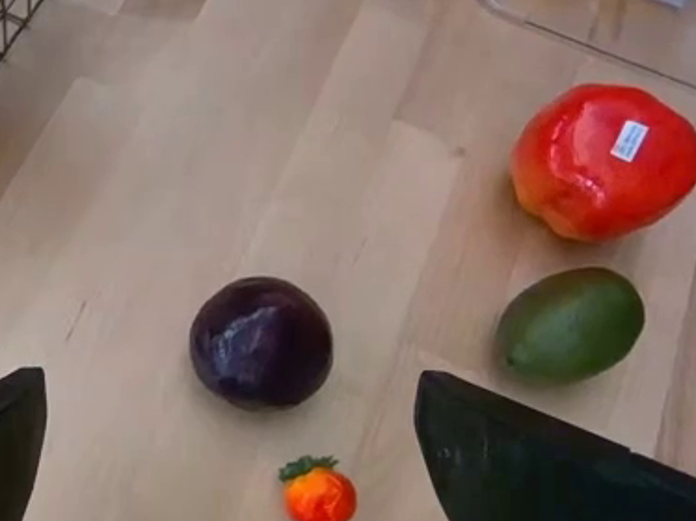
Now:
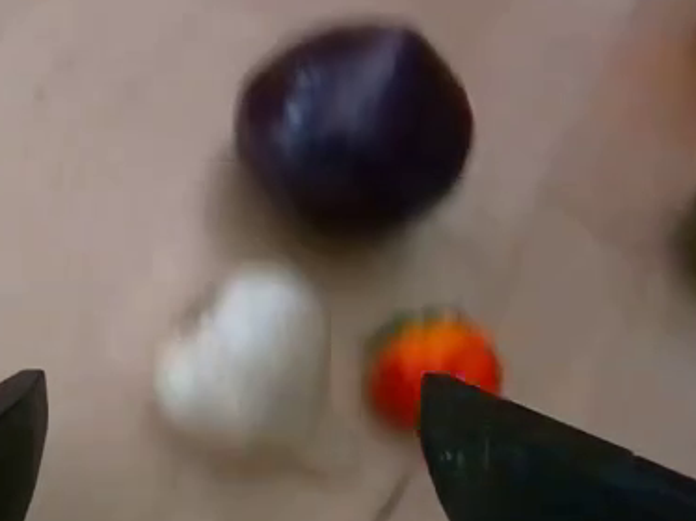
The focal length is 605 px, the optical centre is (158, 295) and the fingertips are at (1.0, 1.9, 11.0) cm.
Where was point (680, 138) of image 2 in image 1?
[498, 265]
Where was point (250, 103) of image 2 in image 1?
[197, 332]
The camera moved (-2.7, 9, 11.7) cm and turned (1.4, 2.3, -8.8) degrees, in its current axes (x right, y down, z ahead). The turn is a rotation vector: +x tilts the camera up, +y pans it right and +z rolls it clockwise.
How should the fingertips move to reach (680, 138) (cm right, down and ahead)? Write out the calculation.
Match in image 1: (498, 265)
Lens distortion: small
Without the rotation = (498, 265) rotated by (-1.4, -2.3, 8.8) degrees = (466, 330)
Shift in x = 466 - 680 = -214 px
Pixels from centre = 466 - 158 = 308 px
Depth = (focal length · move right - pixels from centre · move ahead) / shift = (605 · (-2.7) - 308 · 11.7) / (-214) = (-1633.5 - 3603.6) / (-214) = -5237.1 / (-214) = 24.5 cm
Right of the camera ≈ 21.5 cm
Down from the camera ≈ -6.4 cm
From the fingertips = (right, down, depth) - fingertips = (21.5, -6.4, 24.5) - (1.0, 1.9, 11.0) = (20.5, -8.3, 13.5) cm
Between the fingers? no
